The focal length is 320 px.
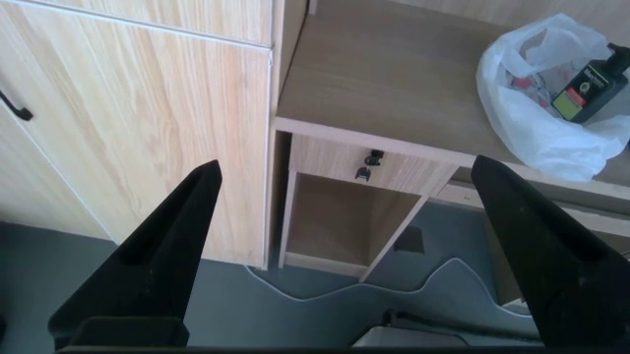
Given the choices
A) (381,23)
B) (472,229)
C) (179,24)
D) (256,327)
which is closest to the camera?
(179,24)

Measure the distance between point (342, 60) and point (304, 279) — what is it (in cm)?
71.9

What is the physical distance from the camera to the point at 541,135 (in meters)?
0.448

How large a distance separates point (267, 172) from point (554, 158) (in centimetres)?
44.6

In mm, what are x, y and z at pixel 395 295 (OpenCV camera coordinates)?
(263, 368, 1035)

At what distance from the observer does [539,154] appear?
455 millimetres

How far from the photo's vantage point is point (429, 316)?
39.72 inches

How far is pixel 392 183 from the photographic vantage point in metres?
0.572

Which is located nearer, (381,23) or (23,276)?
(381,23)

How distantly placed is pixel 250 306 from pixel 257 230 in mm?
351

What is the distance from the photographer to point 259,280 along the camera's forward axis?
1.027 meters

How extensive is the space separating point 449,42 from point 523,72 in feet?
0.508

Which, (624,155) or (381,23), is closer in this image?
(624,155)

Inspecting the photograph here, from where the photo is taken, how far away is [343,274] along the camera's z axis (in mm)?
1045

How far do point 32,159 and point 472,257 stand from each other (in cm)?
129.6

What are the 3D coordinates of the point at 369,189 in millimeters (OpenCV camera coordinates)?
(195, 24, 1124)

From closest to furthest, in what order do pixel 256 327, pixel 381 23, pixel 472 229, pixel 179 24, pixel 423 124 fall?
pixel 179 24 → pixel 423 124 → pixel 381 23 → pixel 256 327 → pixel 472 229

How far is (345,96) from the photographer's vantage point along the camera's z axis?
51.3 centimetres

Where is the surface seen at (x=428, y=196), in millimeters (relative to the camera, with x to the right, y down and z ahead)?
(215, 26, 597)

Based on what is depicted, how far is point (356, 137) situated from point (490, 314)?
35.62 inches

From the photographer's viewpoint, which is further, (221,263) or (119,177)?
(221,263)

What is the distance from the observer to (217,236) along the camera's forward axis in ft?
2.690

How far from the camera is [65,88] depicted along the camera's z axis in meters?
0.481
